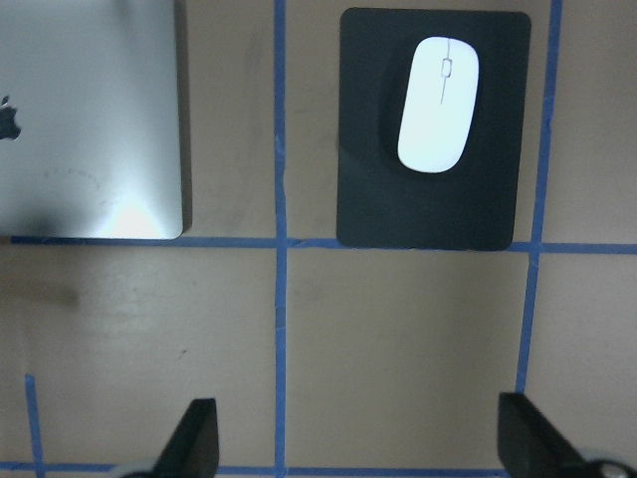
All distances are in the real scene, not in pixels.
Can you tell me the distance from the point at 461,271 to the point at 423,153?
11.9 centimetres

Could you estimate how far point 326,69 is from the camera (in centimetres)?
40.2

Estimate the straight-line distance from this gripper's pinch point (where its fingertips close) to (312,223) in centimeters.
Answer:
27.7

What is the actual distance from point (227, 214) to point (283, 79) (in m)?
0.13

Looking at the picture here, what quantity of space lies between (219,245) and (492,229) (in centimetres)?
25.4

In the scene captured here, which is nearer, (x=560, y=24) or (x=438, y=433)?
(x=560, y=24)

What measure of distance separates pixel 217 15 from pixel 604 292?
0.44m

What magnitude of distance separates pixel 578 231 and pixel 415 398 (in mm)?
224

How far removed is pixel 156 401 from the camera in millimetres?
459

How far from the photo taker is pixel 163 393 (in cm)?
45.7

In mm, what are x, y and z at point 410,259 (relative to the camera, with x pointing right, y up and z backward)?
(85, -19, -435)

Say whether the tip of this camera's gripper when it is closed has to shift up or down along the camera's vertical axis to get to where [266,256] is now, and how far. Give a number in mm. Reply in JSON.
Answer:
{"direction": "up", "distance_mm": 41}

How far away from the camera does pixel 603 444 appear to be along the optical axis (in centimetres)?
47.5

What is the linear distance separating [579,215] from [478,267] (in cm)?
10.4

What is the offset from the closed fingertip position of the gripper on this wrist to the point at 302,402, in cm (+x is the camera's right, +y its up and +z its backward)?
(-3.0, -10.6, -30.1)

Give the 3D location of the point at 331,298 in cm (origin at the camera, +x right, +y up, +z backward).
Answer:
(1.1, -5.6, -44.1)

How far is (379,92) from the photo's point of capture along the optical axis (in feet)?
1.33

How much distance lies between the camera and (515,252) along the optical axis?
1.429ft

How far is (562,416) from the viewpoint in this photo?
469 mm

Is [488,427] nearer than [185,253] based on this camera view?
No

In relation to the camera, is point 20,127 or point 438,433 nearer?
point 20,127

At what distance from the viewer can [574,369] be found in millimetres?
459

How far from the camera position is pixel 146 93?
0.40 m

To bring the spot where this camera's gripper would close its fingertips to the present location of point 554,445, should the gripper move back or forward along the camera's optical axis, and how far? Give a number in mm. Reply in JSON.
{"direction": "back", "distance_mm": 48}

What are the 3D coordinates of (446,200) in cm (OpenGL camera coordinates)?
(11.5, 3.5, -42.5)
